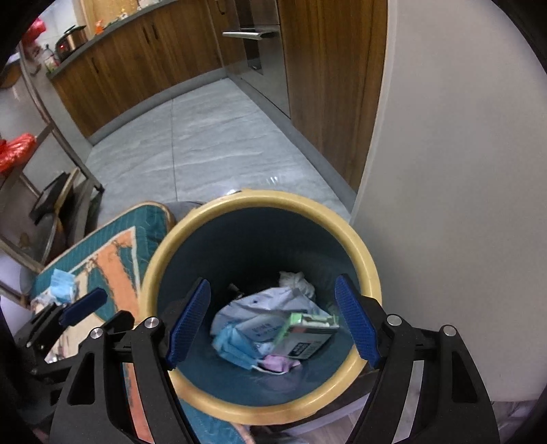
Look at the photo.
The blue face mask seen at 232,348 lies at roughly 27.8cm from the camera.
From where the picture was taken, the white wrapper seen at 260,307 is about 27.4cm away.
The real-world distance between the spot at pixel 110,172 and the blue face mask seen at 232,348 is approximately 107.9cm.
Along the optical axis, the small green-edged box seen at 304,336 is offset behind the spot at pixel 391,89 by 14.9cm.
